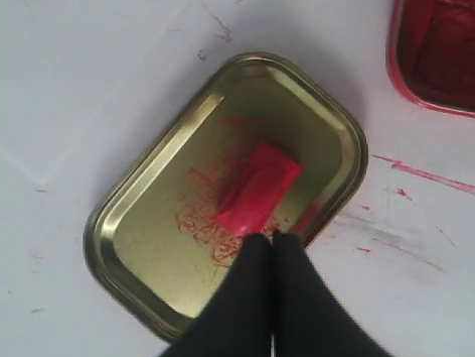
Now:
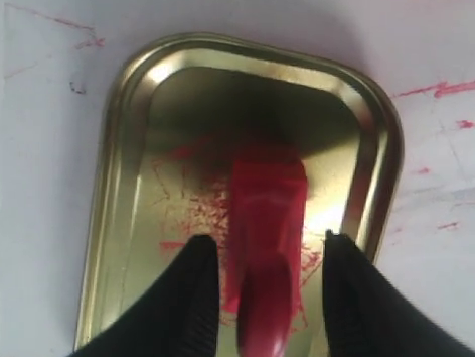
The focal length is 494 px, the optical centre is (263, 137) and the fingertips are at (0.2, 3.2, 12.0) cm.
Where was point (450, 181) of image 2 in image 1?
[378, 222]
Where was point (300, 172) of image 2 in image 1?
[295, 165]
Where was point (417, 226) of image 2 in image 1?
[345, 240]
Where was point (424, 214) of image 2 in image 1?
[353, 234]
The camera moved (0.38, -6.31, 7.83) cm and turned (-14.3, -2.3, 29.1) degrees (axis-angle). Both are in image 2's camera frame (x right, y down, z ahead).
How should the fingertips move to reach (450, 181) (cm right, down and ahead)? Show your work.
In image 1: (378, 222)
Lens distortion: small
With the camera's turn undone = (378, 222) rotated by (14.3, 2.3, -29.1) degrees = (395, 31)
Parallax in y = 31 - 181 = -150 px
Pixels from centre = 31 - 137 = -106 px
Depth = (focal length * move down - pixels from centre * move ahead) / parallax = (494 * (-6.31) - (-106) * 7.83) / (-150) = (-3117.14 - (-829.98)) / (-150) = -2287.16 / (-150) = 15.2 cm
Right of the camera = (x - centre x) * depth / focal length = (450 - 263) * 15.2 / 494 = 5.8 cm
Down from the camera = (y - centre y) * depth / focal length = (181 - 137) * 15.2 / 494 = 1.4 cm
From the fingertips = (right, down, depth) - fingertips = (5.8, 1.4, 15.2) - (0.2, 3.2, 12.0) = (5.6, -1.8, 3.2) cm
Between the fingers? no
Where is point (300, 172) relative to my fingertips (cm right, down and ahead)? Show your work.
In image 1: (295, 165)
Lens distortion: small
With the camera's turn undone = (295, 165) rotated by (14.3, 2.3, -29.1) degrees = (294, 21)
Parallax in y = 21 - 172 = -151 px
Pixels from centre = 21 - 137 = -116 px
Depth = (focal length * move down - pixels from centre * move ahead) / parallax = (494 * (-6.31) - (-116) * 7.83) / (-151) = (-3117.14 - (-908.28)) / (-151) = -2208.86 / (-151) = 14.6 cm
Right of the camera = (x - centre x) * depth / focal length = (300 - 263) * 14.6 / 494 = 1.1 cm
Down from the camera = (y - centre y) * depth / focal length = (172 - 137) * 14.6 / 494 = 1.0 cm
From the fingertips = (right, down, depth) - fingertips = (1.1, 1.0, 14.6) - (0.2, 3.2, 12.0) = (0.9, -2.2, 2.6) cm
Between the fingers? no
